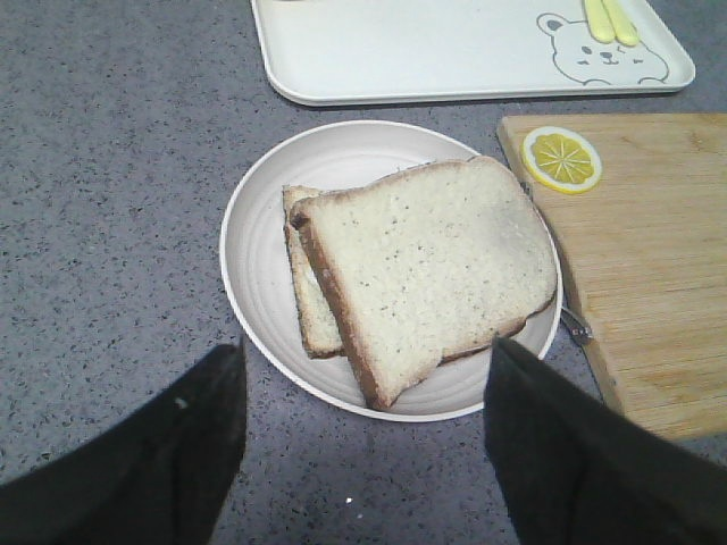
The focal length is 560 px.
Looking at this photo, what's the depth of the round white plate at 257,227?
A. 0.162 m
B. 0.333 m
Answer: B. 0.333 m
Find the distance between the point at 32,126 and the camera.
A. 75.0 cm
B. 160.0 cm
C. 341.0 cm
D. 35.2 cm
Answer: D. 35.2 cm
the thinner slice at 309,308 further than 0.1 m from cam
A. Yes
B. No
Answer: A. Yes
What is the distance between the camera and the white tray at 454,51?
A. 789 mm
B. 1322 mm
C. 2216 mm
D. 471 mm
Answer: D. 471 mm
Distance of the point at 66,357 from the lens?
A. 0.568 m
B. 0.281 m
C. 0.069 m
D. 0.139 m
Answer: B. 0.281 m
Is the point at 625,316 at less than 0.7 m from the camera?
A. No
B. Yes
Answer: B. Yes
